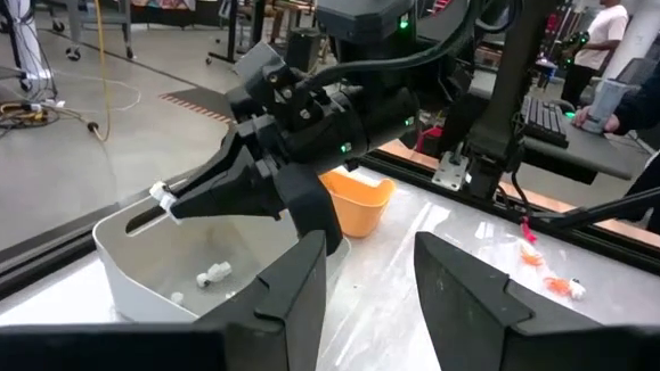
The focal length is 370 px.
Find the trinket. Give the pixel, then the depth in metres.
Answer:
(160, 196), 0.278 metres

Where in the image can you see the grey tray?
(130, 273)

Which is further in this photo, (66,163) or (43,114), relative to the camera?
(43,114)

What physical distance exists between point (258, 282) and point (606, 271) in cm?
65.1

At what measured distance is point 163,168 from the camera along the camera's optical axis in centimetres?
219.6

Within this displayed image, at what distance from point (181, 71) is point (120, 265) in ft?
13.43

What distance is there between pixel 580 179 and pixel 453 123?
0.33 m

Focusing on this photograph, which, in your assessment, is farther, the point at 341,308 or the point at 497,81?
the point at 497,81

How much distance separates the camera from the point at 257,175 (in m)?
0.26

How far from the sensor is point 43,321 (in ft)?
1.02

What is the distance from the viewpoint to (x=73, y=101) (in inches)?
109.66

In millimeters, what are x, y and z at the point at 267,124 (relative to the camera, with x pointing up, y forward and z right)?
(45, 275, -46)

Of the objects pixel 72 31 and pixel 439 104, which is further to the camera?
pixel 72 31

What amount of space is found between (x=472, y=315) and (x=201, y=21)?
21.354ft

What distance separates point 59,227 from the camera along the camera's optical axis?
63.60 inches

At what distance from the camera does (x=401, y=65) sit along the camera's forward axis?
0.24 m

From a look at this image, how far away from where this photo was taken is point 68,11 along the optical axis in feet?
12.05

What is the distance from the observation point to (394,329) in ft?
1.23

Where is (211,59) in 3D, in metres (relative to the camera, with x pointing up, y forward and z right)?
(1.546, 4.539, -1.453)
